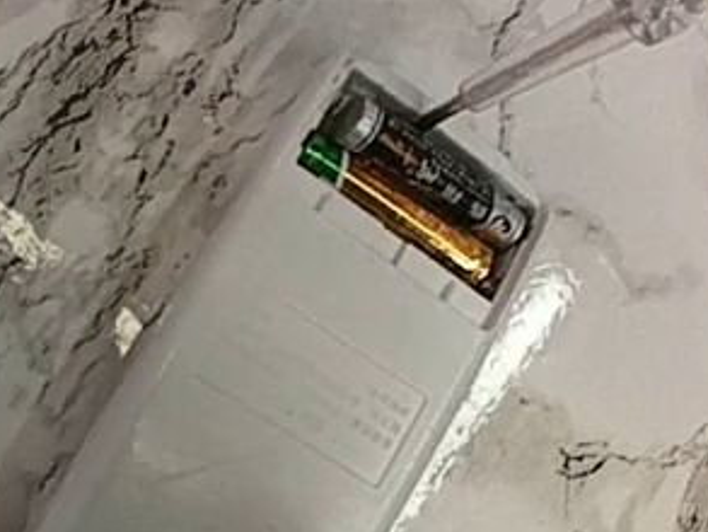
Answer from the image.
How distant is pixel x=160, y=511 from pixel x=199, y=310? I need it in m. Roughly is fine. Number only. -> 0.03
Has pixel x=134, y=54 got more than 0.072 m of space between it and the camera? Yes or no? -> yes
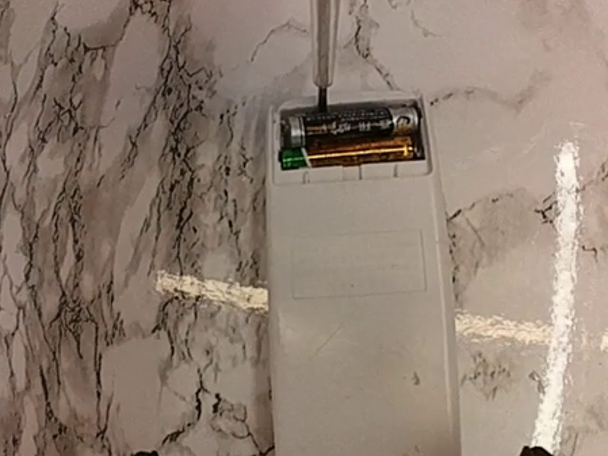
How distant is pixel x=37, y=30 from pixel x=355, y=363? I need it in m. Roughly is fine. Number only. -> 0.22
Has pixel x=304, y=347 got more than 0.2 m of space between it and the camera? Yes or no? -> no
